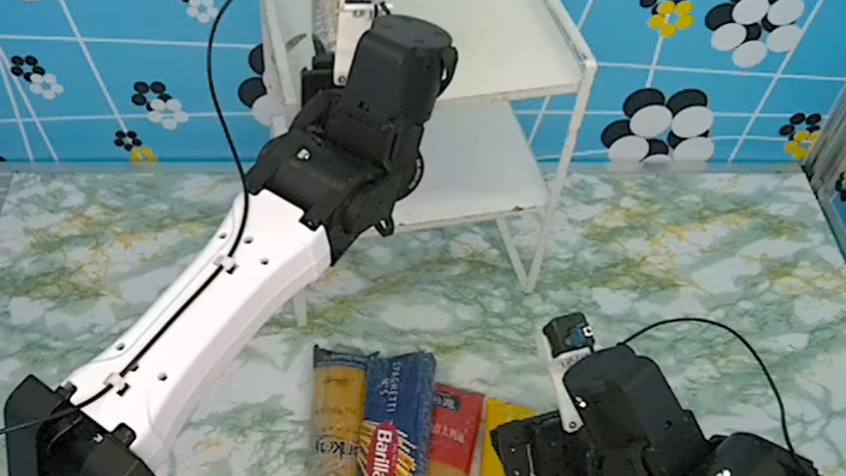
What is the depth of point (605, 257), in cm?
113.3
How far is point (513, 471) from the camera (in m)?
0.74
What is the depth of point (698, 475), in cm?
58.6
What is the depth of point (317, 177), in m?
0.57
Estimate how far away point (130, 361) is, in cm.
51.2
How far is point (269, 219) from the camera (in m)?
0.56
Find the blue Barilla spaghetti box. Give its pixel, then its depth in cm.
(399, 393), 95.1 cm
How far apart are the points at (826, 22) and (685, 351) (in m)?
0.44
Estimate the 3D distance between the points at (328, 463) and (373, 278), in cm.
27.3
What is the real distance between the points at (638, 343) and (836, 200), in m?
0.43
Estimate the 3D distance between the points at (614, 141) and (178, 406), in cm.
89.8
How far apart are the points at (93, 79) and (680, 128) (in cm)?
79.5
